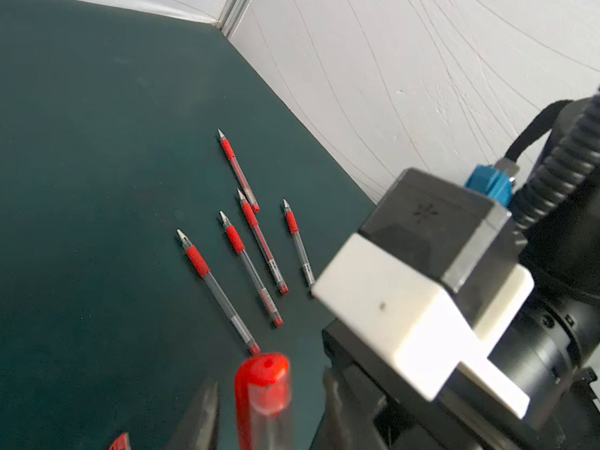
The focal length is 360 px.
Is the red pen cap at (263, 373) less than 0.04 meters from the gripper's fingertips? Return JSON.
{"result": true}
